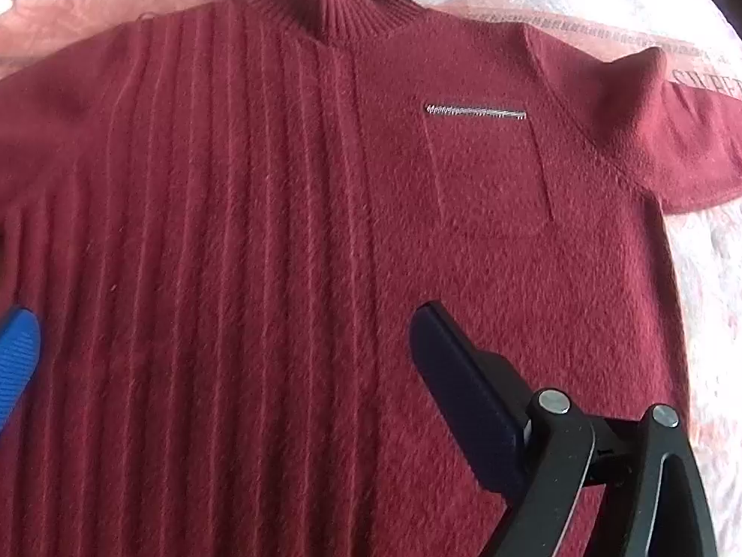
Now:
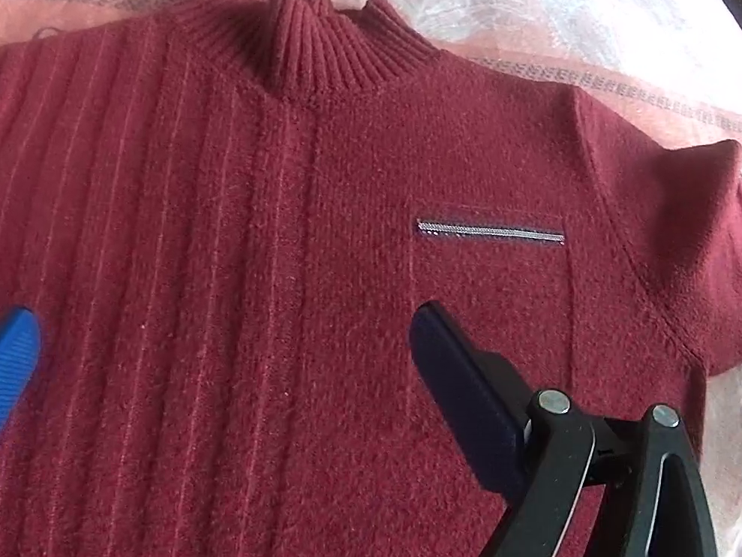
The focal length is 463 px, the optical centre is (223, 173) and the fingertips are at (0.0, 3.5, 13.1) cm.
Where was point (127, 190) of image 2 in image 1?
[239, 104]
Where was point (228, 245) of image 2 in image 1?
[311, 127]
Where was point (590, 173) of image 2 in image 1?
[540, 76]
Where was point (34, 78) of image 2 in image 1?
[153, 42]
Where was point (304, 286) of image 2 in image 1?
[362, 146]
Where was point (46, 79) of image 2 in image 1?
[162, 43]
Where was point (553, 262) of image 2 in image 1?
[520, 129]
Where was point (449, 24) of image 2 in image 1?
out of view
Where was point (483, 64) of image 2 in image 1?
[457, 15]
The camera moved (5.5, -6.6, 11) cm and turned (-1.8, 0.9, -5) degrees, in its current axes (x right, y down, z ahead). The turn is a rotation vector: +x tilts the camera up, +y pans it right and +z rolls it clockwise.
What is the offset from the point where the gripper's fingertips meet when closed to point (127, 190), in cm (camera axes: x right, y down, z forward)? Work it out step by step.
In image 1: (239, 104)
Lens distortion: small
Without the rotation = (239, 104) rotated by (1.8, -0.9, 5) degrees = (238, 90)
Disparity in x = 238 - 127 = 111 px
Pixels from centre = 238 - 223 = 15 px
Depth = (focal length * move right - pixels from centre * move ahead) / disparity = (463 * 5.5 - 15 * 11) / 111 = (2546.5 - 165) / 111 = 2381.5 / 111 = 21.5 cm
Right of the camera = (x - centre x) * depth / focal length = (127 - 223) * 21.5 / 463 = -4.5 cm
Down from the camera = (y - centre y) * depth / focal length = (190 - 173) * 21.5 / 463 = 0.8 cm
From the fingertips = (right, down, depth) - fingertips = (-4.5, 0.8, 21.5) - (0.0, 3.5, 13.1) = (-4.5, -2.7, 8.4) cm
Between the fingers? no
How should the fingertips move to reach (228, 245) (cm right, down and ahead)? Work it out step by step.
In image 1: (311, 127)
Lens distortion: small
Without the rotation = (311, 127) rotated by (1.8, -0.9, 5) degrees = (308, 120)
Disparity in y = 120 - 245 = -125 px
Pixels from centre = 120 - 173 = -53 px
Depth = (focal length * move down - pixels from centre * move ahead) / disparity = (463 * (-6.6) - (-53) * 11) / (-125) = (-3055.8 - (-583)) / (-125) = -2472.8 / (-125) = 19.8 cm
Right of the camera = (x - centre x) * depth / focal length = (228 - 223) * 19.8 / 463 = 0.2 cm
Down from the camera = (y - centre y) * depth / focal length = (245 - 173) * 19.8 / 463 = 3.1 cm
From the fingertips = (right, down, depth) - fingertips = (0.2, 3.1, 19.8) - (0.0, 3.5, 13.1) = (0.2, -0.4, 6.7) cm
Between the fingers? no
